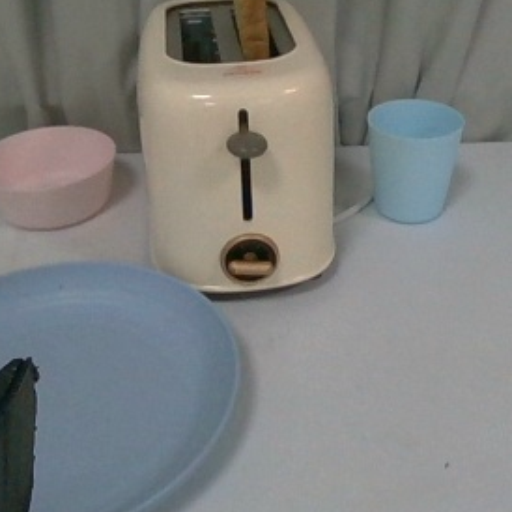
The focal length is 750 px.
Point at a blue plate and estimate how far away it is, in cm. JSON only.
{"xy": [133, 350], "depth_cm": 48.6}
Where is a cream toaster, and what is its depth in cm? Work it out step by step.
Location: (238, 131)
Edges: (143, 150), (333, 136)
Apparent size = √((333 - 143)² + (150 - 136)²) = 191 px
Real size ≈ 12.6 cm
Depth = focal length × real size / apparent size = 750 × 12.6 / 191 = 49.5 cm
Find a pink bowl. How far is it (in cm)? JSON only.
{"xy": [64, 157], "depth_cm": 67.8}
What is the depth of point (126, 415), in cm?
43.5
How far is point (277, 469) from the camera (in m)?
0.405
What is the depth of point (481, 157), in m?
0.706
